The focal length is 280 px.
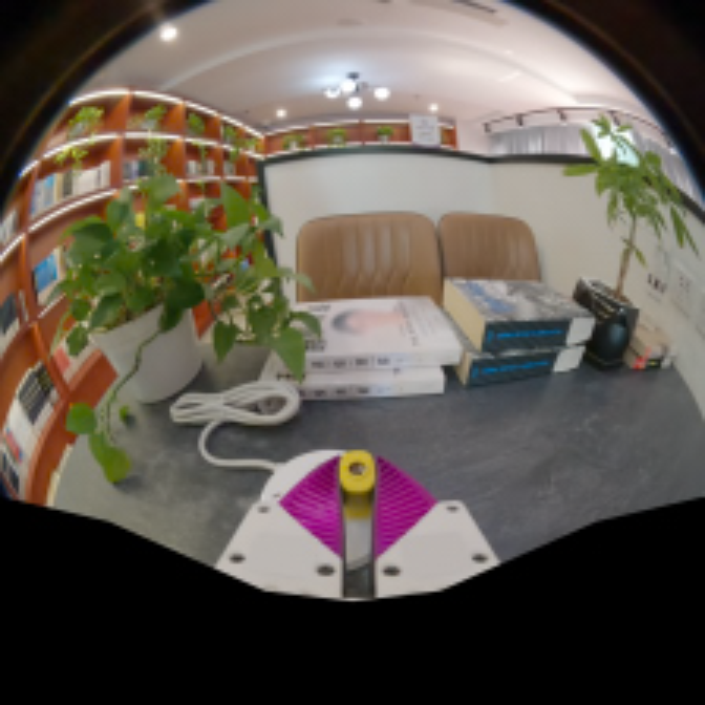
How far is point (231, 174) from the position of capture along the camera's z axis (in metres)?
2.65

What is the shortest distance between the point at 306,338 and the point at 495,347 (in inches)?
8.77

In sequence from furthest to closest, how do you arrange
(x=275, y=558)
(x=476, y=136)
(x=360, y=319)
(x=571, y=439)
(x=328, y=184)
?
(x=476, y=136) → (x=328, y=184) → (x=360, y=319) → (x=571, y=439) → (x=275, y=558)

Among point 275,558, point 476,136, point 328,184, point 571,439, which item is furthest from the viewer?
point 476,136

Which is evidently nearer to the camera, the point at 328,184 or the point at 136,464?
the point at 136,464

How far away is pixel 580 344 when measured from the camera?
0.944 feet

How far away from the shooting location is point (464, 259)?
32.12 inches

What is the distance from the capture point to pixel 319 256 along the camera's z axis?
0.75 m

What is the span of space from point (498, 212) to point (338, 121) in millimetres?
3758

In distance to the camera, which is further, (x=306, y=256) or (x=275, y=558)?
(x=306, y=256)

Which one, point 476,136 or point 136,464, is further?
point 476,136

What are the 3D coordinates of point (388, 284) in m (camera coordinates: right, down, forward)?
(0.102, -0.192, 0.774)

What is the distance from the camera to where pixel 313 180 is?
1.10m

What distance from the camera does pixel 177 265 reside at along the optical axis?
22.9 cm

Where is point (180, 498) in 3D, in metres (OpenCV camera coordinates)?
(-0.168, 0.143, 0.198)

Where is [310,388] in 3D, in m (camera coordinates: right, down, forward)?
(-0.048, 0.041, 0.302)

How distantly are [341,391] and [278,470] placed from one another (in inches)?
4.84

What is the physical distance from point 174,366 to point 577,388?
1.797 ft

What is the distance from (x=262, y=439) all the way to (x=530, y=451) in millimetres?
274

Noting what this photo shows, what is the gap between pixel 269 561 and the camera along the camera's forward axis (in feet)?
0.21

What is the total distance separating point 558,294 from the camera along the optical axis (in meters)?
0.33

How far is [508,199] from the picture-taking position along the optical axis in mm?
1000

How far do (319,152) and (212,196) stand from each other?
205.9 cm
